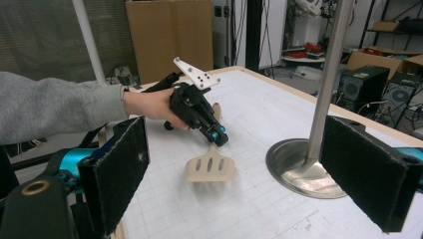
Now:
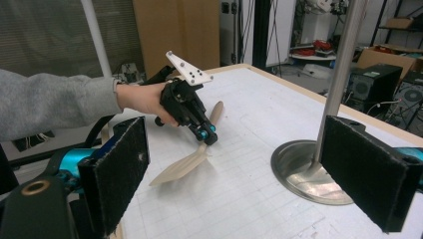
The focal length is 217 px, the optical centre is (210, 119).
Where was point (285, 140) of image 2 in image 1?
[279, 139]
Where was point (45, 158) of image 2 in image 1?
[38, 163]
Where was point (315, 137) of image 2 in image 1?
[308, 136]
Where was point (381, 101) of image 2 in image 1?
[370, 101]
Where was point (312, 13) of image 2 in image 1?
[303, 16]
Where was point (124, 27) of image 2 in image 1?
[116, 30]
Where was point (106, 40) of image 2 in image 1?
[98, 43]
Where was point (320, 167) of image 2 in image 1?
[313, 164]
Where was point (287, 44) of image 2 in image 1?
[279, 46]
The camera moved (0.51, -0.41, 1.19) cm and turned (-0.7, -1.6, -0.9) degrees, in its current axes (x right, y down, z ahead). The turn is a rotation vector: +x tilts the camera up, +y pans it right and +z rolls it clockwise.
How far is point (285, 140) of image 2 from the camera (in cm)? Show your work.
In image 1: (279, 139)
Lens distortion: small
Corrected for the turn = (279, 139) rotated by (0.7, 1.6, 0.9) degrees = (285, 138)
Shift in y = 138 − 140 = -2 px, too small to triangulate
Estimated depth ≈ 41.6 cm
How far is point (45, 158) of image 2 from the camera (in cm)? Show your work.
In image 1: (38, 163)
Lens distortion: small
Corrected for the turn = (38, 163) rotated by (0.7, 1.6, 0.9) degrees = (47, 157)
Shift in x = 47 − 45 = 2 px, too small to triangulate
Estimated depth ≈ 150.6 cm
